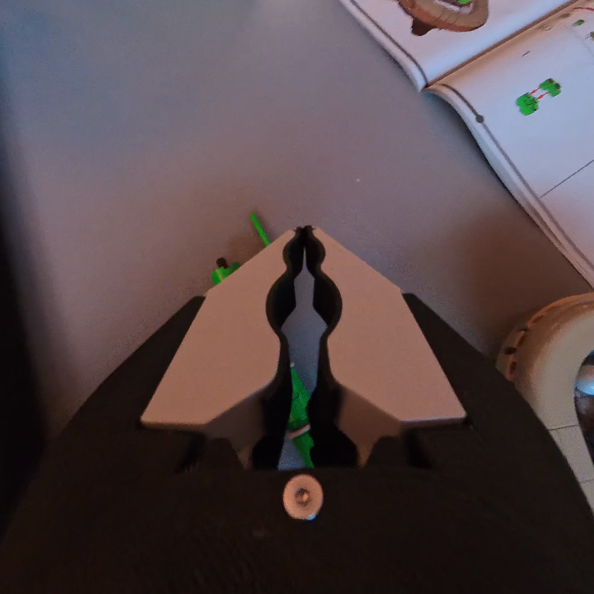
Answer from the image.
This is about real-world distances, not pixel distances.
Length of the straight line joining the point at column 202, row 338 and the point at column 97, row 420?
0.026 m.
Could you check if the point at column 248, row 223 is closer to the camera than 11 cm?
No.
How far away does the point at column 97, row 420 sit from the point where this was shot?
0.069 m.
